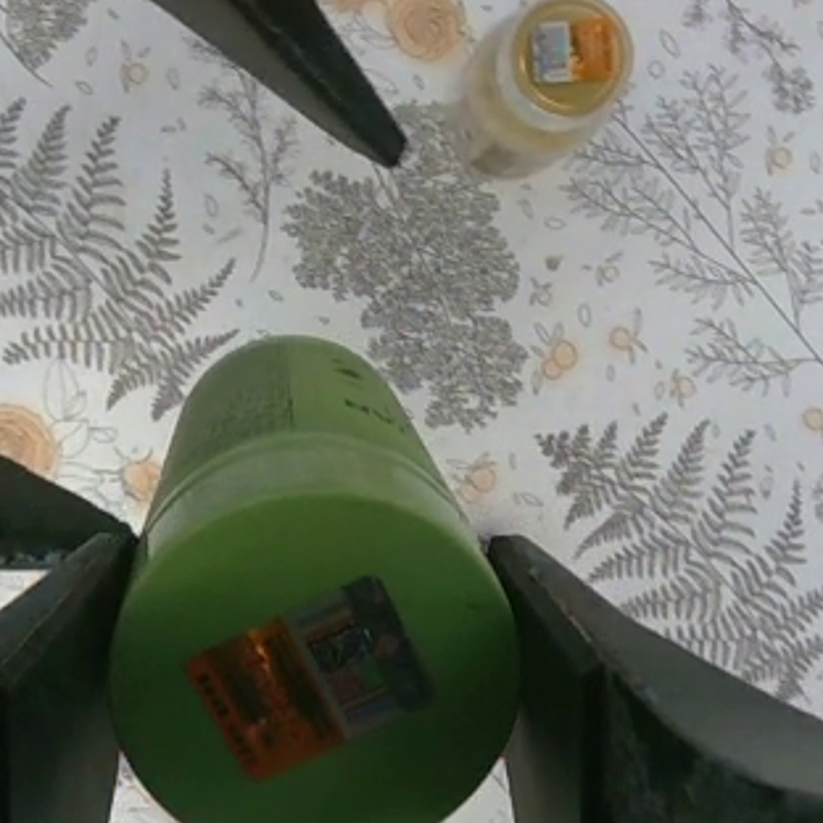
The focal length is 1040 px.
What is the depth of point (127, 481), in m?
0.42
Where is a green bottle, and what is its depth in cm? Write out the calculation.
Position in the image: (317, 652)
Edges: (113, 709), (463, 519)
Apparent size = √((463 - 113)² + (709 - 519)²) = 398 px
Real size ≈ 4.7 cm
Depth = focal length · real size / apparent size = 1040 · 4.7 / 398 = 12.3 cm
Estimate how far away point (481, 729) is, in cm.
12.4
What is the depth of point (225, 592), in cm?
11.9
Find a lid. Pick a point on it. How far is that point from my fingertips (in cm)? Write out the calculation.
Where the fingertips would meet: at (306, 562), depth ≈ 14.9 cm
Lid: at (568, 40), depth ≈ 31.5 cm
Ahead = object depth - fingertip depth = 31.5 - 14.9 = 16.6 cm
Right of the fingertips ≈ 7.8 cm
Down from the fingertips ≈ -13.8 cm
Distance = √(ahead² + right² + down²) = √(16.6² + 7.8² + (-13.8)²) = 23.0 cm
